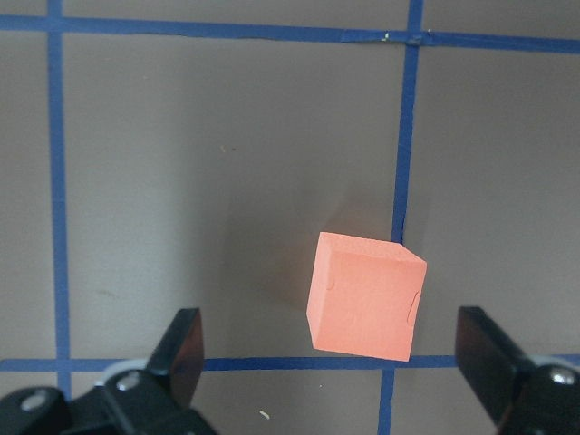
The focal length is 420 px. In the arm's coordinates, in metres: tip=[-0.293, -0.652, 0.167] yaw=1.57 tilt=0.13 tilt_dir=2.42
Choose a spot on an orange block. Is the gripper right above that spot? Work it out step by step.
Orange block: pixel (367, 281)
Going straight down, the gripper lands at: (300, 247)
Offset right in the image ≈ 0.035 m
Offset up in the image ≈ -0.011 m
Image right, in the arm's axes = (cos(yaw), sin(yaw)) = (cos(1.57), sin(1.57)) = (0.001, 1.000)
Image up, in the arm's axes = (-sin(yaw), cos(yaw)) = (-1.000, 0.001)
Move = offset right × image right + offset up × image up = 0.035 × (0.001, 1.000) + (-0.011) × (-1.000, 0.001) = (0.011, 0.035) m
Goal = tip + move = (-0.293, -0.652) + (0.011, 0.035) = (-0.282, -0.617) m
Length of the move = √(0.011² + 0.035²) = 0.037 m
Lined up (within 0.02 m)? 0.037 ≥ 0.02, so no
